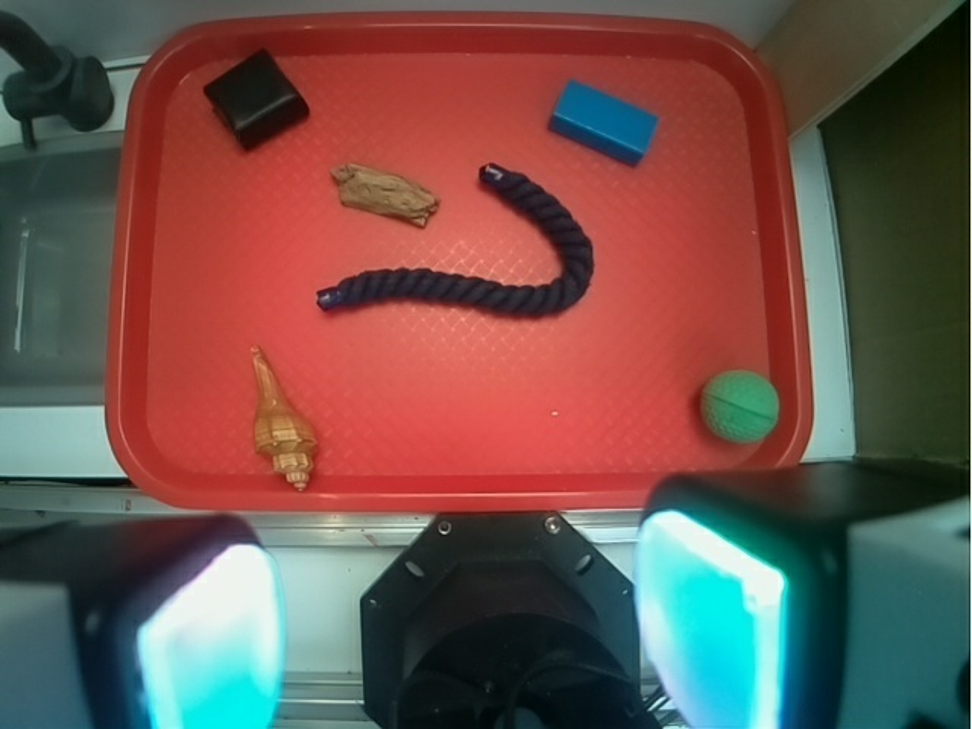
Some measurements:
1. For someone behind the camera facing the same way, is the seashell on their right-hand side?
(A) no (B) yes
A
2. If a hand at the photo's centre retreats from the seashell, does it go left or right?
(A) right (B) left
A
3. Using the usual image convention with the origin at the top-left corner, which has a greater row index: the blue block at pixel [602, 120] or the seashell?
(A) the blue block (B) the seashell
B
